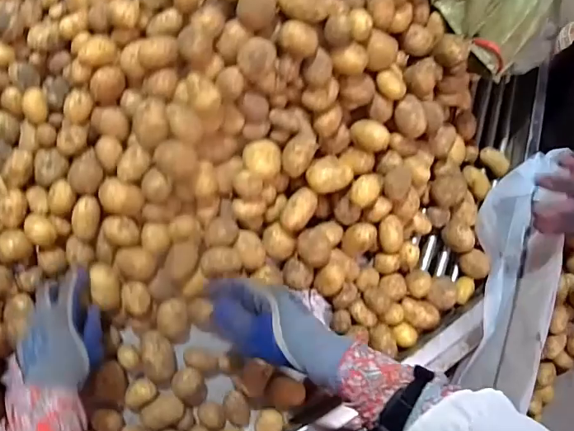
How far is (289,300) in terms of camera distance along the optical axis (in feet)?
1.63

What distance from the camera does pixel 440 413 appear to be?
0.39m

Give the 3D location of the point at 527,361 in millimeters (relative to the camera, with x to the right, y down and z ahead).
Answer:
(330, 193, 610)

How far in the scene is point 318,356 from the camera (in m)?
0.46

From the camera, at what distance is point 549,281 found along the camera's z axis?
2.120 ft

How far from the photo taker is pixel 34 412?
1.282 ft

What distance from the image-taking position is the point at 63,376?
438mm

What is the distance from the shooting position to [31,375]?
17.28 inches

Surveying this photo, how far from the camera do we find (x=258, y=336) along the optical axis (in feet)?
1.58

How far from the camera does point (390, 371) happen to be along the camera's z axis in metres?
0.44
